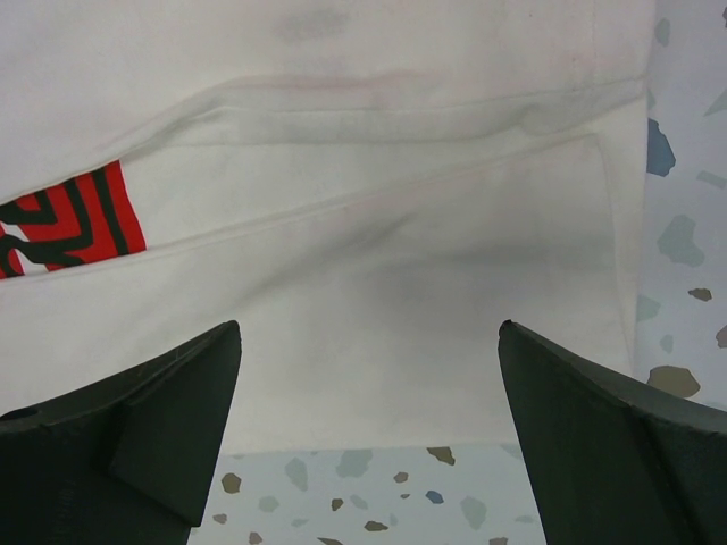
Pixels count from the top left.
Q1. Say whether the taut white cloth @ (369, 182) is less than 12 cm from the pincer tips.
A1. yes

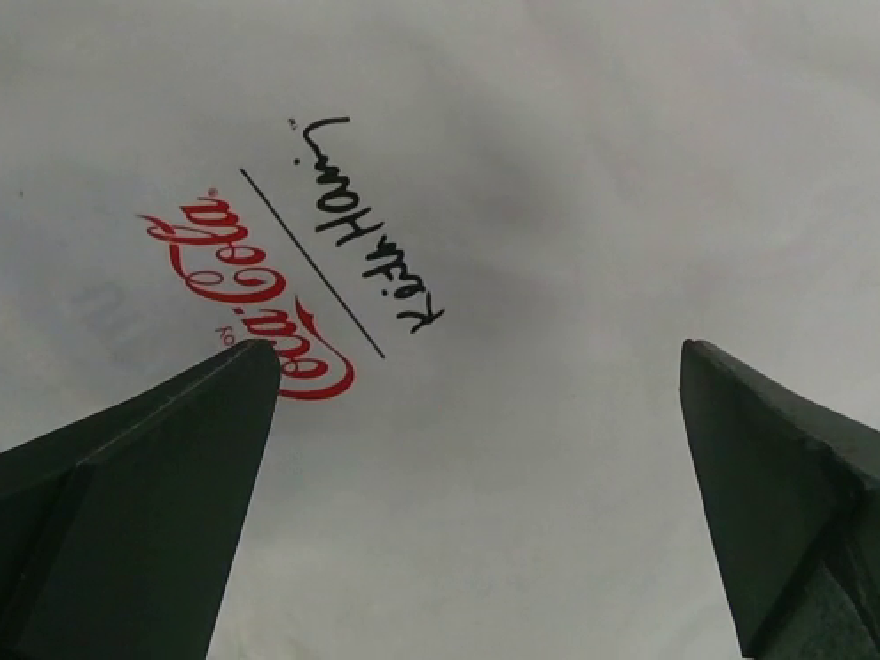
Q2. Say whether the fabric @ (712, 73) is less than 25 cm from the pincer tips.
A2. yes

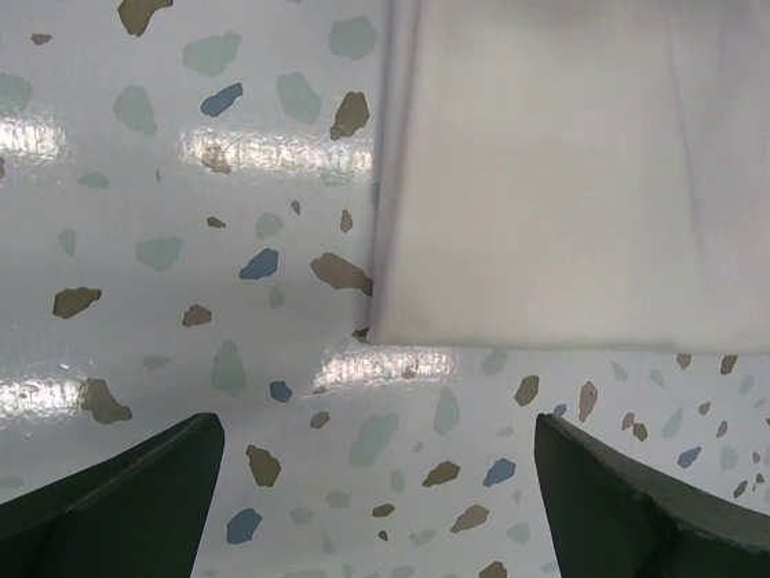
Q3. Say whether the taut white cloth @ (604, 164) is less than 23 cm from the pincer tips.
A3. yes

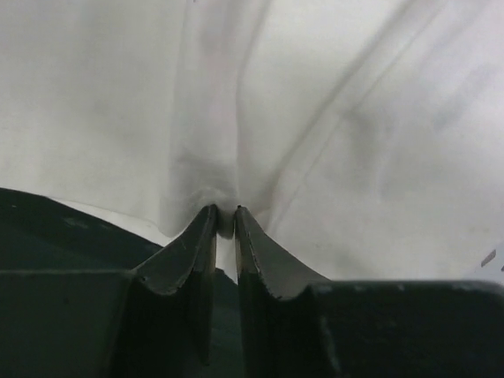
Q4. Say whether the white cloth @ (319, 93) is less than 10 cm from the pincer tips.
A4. yes

